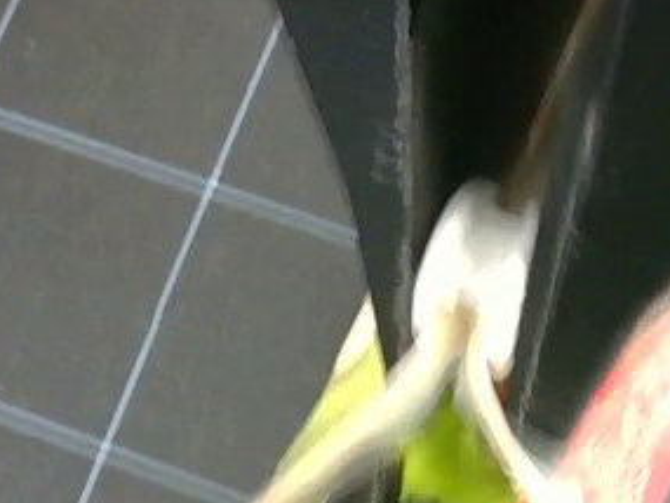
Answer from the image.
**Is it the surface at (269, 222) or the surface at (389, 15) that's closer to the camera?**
The surface at (389, 15), by the look of it.

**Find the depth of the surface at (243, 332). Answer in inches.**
Looks like 14.0 in.

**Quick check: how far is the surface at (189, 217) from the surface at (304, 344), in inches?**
Roughly 2.7 in.

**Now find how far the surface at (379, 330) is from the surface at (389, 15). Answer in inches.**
1.7 in or so.

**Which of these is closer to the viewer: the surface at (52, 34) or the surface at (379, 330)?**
That's the surface at (379, 330).

